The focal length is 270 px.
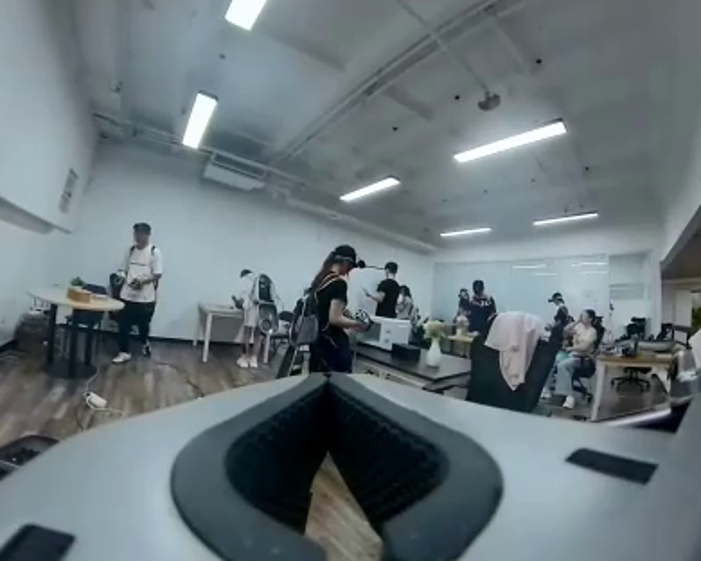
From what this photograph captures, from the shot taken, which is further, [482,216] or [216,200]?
[482,216]

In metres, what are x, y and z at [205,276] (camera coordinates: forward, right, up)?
(4.099, -2.375, 0.032)

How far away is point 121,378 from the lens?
2.154 metres

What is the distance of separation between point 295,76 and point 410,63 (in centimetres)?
125.2

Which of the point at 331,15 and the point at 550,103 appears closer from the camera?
the point at 331,15

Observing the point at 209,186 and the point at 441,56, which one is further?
the point at 209,186

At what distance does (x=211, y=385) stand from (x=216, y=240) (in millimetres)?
2487

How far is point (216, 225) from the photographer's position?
164.16 inches

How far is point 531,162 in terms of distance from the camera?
12.962ft

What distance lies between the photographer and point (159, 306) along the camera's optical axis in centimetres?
365.9

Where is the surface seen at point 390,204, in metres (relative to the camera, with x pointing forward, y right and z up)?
(6.091, 0.956, 1.755)

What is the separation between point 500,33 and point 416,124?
68.22 inches

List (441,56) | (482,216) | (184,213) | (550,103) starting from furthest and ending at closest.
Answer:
1. (482,216)
2. (184,213)
3. (550,103)
4. (441,56)

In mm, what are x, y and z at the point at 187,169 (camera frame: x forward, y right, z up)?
(3830, -2736, 1827)

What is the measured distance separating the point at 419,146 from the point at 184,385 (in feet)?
14.869

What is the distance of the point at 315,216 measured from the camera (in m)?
5.296

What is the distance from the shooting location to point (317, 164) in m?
4.679

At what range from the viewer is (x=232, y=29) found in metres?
1.727

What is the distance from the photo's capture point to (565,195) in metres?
4.576

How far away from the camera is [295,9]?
5.237ft

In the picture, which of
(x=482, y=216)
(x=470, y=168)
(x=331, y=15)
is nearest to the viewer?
(x=331, y=15)

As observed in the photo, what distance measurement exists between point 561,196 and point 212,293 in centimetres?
683.2

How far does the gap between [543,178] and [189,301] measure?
6668 millimetres
